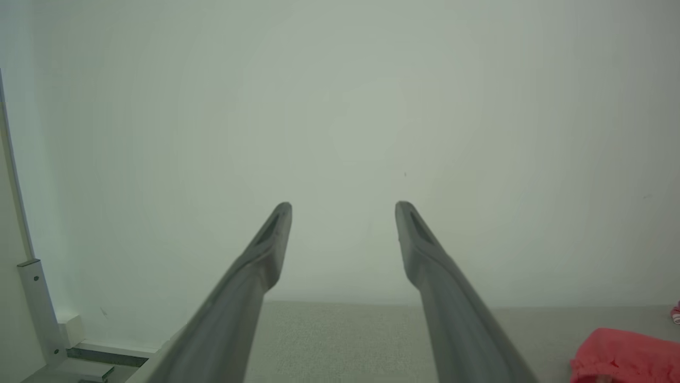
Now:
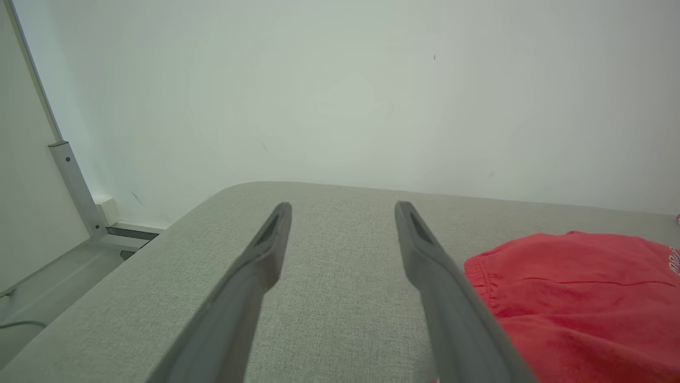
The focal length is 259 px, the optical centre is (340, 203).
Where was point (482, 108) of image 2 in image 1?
[455, 213]
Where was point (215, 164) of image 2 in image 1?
[194, 277]
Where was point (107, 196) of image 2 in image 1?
[73, 312]
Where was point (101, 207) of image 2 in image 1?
[65, 327]
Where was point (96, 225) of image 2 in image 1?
[56, 350]
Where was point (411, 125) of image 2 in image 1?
[391, 232]
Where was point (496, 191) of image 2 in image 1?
[485, 290]
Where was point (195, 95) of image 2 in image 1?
[177, 211]
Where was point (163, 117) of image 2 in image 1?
[143, 233]
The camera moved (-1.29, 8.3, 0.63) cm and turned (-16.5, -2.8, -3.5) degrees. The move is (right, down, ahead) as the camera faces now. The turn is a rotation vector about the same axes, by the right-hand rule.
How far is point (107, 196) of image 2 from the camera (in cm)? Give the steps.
Match in image 1: (73, 312)
Lens distortion: too large to triangulate
Depth ~ 84.6 cm
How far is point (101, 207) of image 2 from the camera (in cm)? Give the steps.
Match in image 1: (65, 327)
Lens distortion: too large to triangulate
Depth ~ 82.8 cm
